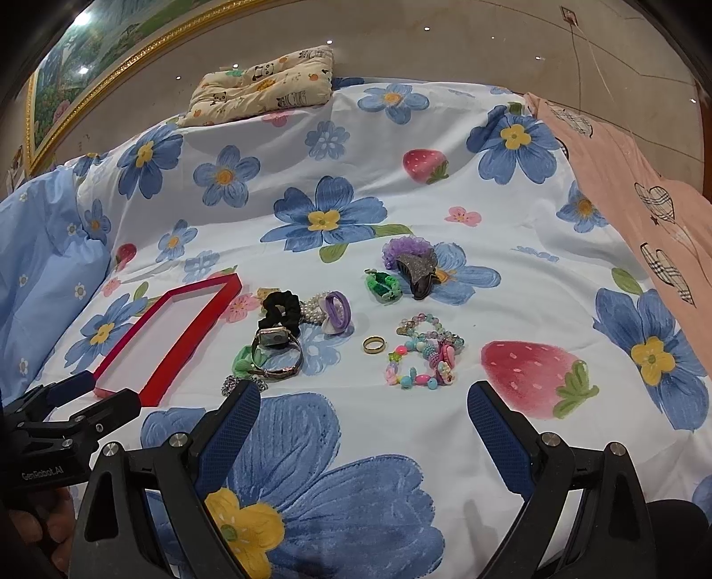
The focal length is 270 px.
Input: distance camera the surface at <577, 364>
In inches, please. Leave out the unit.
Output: 8
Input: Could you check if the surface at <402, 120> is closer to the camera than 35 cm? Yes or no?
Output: no
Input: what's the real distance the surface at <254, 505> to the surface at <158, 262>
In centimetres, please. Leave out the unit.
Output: 70
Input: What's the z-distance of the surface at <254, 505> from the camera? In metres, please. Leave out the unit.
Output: 0.15
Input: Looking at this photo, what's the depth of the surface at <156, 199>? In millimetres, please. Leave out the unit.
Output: 572
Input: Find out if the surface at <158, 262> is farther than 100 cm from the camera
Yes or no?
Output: no
